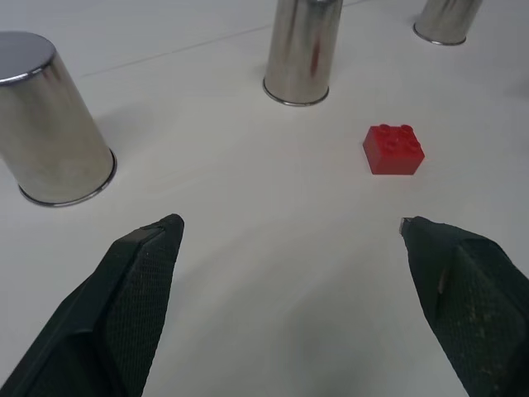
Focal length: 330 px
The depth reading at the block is nine inches.
